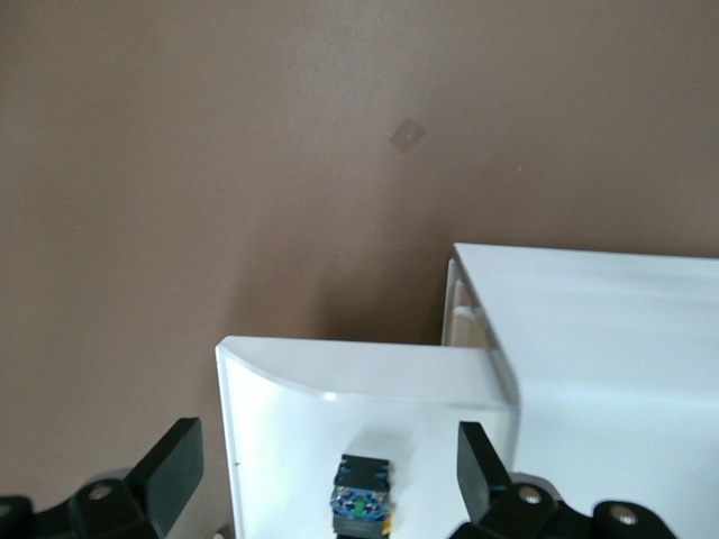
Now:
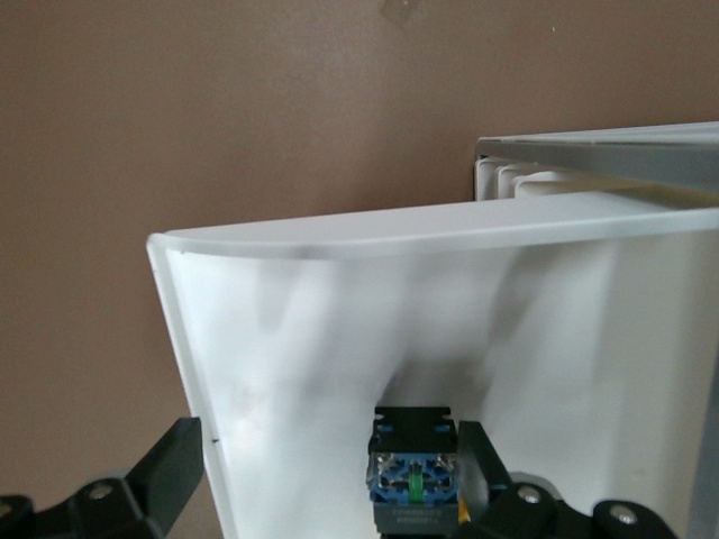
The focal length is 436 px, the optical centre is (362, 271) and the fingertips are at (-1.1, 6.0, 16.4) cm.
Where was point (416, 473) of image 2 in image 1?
[360, 500]
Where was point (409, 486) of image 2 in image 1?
[355, 507]
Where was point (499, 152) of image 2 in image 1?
[460, 270]
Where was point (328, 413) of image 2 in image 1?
[311, 454]
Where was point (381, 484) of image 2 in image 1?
[338, 504]
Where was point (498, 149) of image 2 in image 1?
[460, 267]
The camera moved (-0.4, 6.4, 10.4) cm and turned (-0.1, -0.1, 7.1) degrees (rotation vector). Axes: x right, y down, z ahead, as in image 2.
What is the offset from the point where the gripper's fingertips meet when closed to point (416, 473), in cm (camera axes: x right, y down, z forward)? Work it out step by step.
Match in image 1: (360, 500)
Lens distortion: small
Corrected for the turn = (360, 500) rotated by (0.1, 0.1, -7.1) degrees = (389, 497)
Disparity in x = 389 - 416 = -27 px
Pixels from centre = 389 - 362 = 27 px
Depth = (focal length × move right - pixels from centre × move ahead) / disparity = (436 × (-0.4) - 27 × 10.4) / (-27) = (-174.4 - 280.8) / (-27) = -455.2 / (-27) = 16.9 cm
Right of the camera = (x - centre x) × depth / focal length = (416 - 362) × 16.9 / 436 = 2.1 cm
Down from the camera = (y - centre y) × depth / focal length = (473 - 271) × 16.9 / 436 = 7.8 cm
From the fingertips = (right, down, depth) - fingertips = (2.1, 7.8, 16.9) - (-1.1, 6.0, 16.4) = (3.2, 1.8, 0.5) cm
Between the fingers? no
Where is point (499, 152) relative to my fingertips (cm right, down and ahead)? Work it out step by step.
Match in image 1: (460, 270)
Lens distortion: small
Corrected for the turn = (460, 270) rotated by (0.1, 0.1, -7.1) degrees = (460, 257)
Disparity in y = 257 - 152 = 105 px
Pixels from centre = 257 - 271 = -14 px
Depth = (focal length × move down - pixels from centre × move ahead) / disparity = (436 × 6.4 - (-14) × 10.4) / 105 = (2790.4 - (-145.6)) / 105 = 2936 / 105 = 28.0 cm
Right of the camera = (x - centre x) × depth / focal length = (499 - 362) × 28.0 / 436 = 8.8 cm
Down from the camera = (y - centre y) × depth / focal length = (152 - 271) × 28.0 / 436 = -7.6 cm
From the fingertips = (right, down, depth) - fingertips = (8.8, -7.6, 28.0) - (-1.1, 6.0, 16.4) = (9.9, -13.6, 11.6) cm
Between the fingers? no
